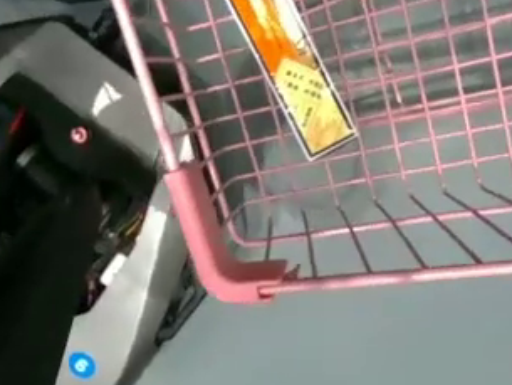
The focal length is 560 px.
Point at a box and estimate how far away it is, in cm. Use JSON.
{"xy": [274, 37], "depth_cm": 36.9}
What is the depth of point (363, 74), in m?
0.941
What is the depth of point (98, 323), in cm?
94.0
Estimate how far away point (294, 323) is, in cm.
113.8
